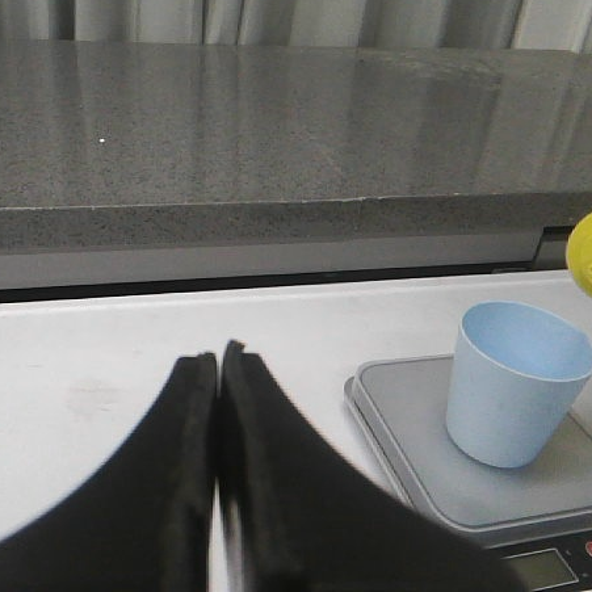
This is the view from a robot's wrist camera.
(1) Would shoving the cup leftward bring it closer to the middle of the picture?
Solution: Yes
(2) If this photo were flipped top to bottom, which half would the cup appear in, left or right?
Solution: Right
(3) Would nudging the camera leftward bring the scale at column 555, row 516 closer to the middle of the view?
Solution: No
